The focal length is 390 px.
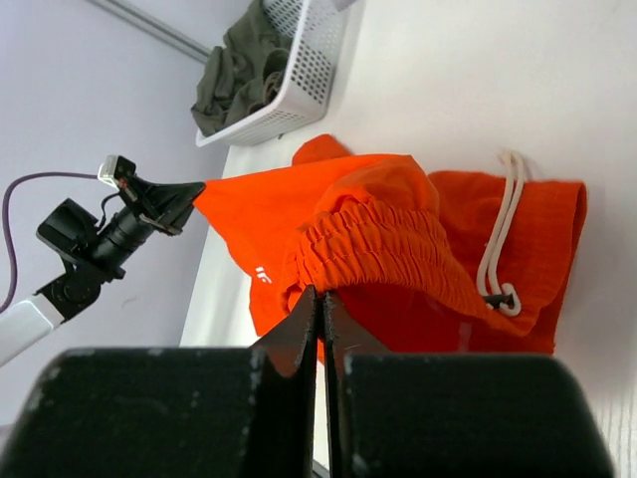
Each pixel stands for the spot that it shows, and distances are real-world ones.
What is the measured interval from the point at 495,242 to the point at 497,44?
0.740 feet

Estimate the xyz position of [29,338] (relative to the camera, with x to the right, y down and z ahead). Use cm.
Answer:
(-39.3, 12.9, 51.4)

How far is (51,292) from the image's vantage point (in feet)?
1.742

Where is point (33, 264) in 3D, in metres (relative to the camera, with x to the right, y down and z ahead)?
(-0.570, 0.045, 0.757)

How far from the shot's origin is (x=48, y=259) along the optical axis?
2.532 ft

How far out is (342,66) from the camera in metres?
0.639

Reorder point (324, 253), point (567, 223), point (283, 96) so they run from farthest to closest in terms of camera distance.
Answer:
point (283, 96) > point (567, 223) > point (324, 253)

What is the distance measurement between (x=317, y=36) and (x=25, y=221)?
2.133 feet

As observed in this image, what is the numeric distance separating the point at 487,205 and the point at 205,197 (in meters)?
0.388

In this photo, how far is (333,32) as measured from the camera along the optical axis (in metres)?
0.639

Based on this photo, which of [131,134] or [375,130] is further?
[131,134]

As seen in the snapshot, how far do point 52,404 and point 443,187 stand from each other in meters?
0.400

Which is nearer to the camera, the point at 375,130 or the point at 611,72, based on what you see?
the point at 611,72

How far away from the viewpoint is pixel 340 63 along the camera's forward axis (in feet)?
2.121

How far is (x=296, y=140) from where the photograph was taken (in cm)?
69.9

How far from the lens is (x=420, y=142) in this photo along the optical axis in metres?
0.462

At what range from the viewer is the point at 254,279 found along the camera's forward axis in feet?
1.890
